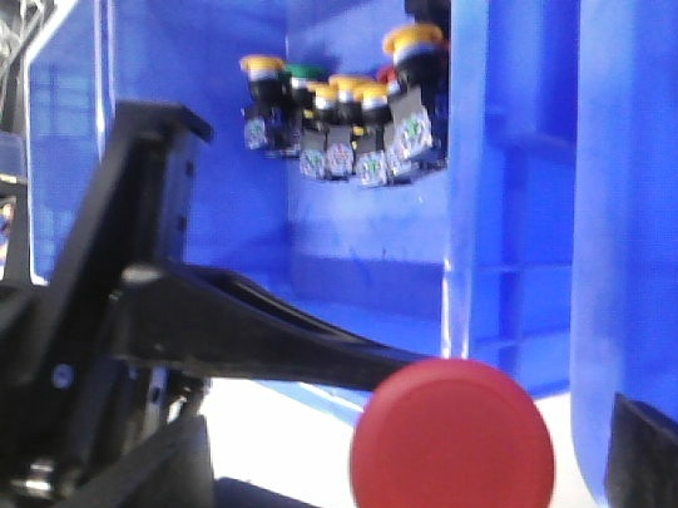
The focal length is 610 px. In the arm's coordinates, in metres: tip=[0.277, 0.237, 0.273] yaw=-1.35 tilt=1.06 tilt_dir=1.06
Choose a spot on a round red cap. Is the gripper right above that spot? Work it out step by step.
Round red cap: pixel (451, 468)
Where the gripper would land: (409, 455)
Error right in the picture ~ 0.013 m
Error up in the picture ~ -0.003 m
Picture right, in the arm's axes = (cos(yaw), sin(yaw)) = (cos(-1.35), sin(-1.35)) = (0.219, -0.976)
Picture up, in the arm's axes = (-sin(yaw), cos(yaw)) = (0.976, 0.219)
Move = error right * picture right + error up * picture up = 0.013 * (0.219, -0.976) + (-0.003) * (0.976, 0.219) = (0.000, -0.013) m
New position = tip + move = (0.277, 0.237) + (0.000, -0.013) = (0.277, 0.224) m
Length of the move = sqrt(0.000**2 + (-0.013)**2) = 0.013 m
Lined up (within 0.02 m)? 0.013 < 0.02, so yes
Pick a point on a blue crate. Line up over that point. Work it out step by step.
Blue crate: pixel (501, 188)
Where the gripper would land: (409, 455)
Error right in the picture ~ -0.031 m, ignoring height (the point only appears right of the landing spot because of the viewpoint)
Error up in the picture ~ 0.082 m
Picture right, in the arm's axes = (cos(yaw), sin(yaw)) = (cos(-1.35), sin(-1.35)) = (0.219, -0.976)
Picture up, in the arm's axes = (-sin(yaw), cos(yaw)) = (0.976, 0.219)
Move = error right * picture right + error up * picture up = -0.031 * (0.219, -0.976) + 0.082 * (0.976, 0.219) = (0.073, 0.048) m
New position = tip + move = (0.277, 0.237) + (0.073, 0.048) = (0.350, 0.285) m
Length of the move = sqrt(0.073**2 + 0.048**2) = 0.087 m
Lined up to begin with (within 0.02 m)? 0.087 >= 0.02, so no
